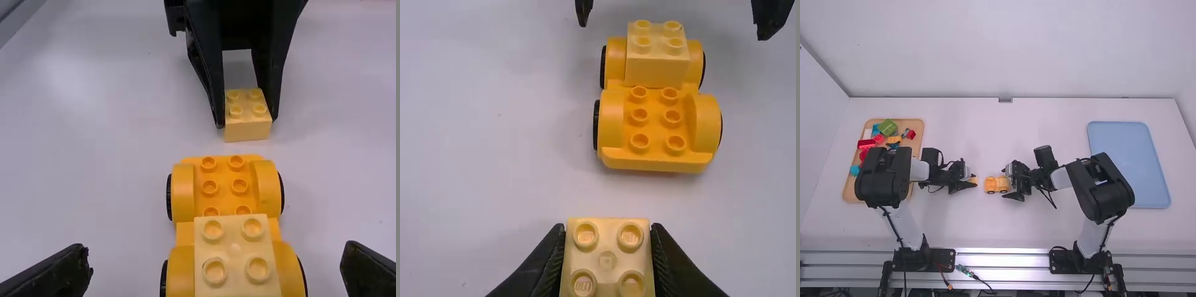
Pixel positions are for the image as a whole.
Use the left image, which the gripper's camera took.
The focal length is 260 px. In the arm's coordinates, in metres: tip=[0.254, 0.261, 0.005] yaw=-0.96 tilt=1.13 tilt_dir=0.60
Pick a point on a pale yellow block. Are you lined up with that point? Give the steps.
Pale yellow block: pixel (235, 266)
Going straight down, the gripper lands at: (214, 262)
Error right in the image ≈ 0.008 m
Error up in the image ≈ -0.001 m
Image right, in the arm's axes = (cos(yaw), sin(yaw)) = (cos(-0.96), sin(-0.96)) = (0.574, -0.819)
Image up, in the arm's axes = (-sin(yaw), cos(yaw)) = (0.819, 0.574)
Move = error right × image right + error up × image up = 0.008 × (0.574, -0.819) + (-0.001) × (0.819, 0.574) = (0.004, -0.007) m
Target = tip + move = (0.254, 0.261) + (0.004, -0.007) = (0.258, 0.254) m
Distance to move = √(0.004² + (-0.007)²) = 0.008 m
Lined up (within 0.02 m)? 0.008 < 0.02, so yes
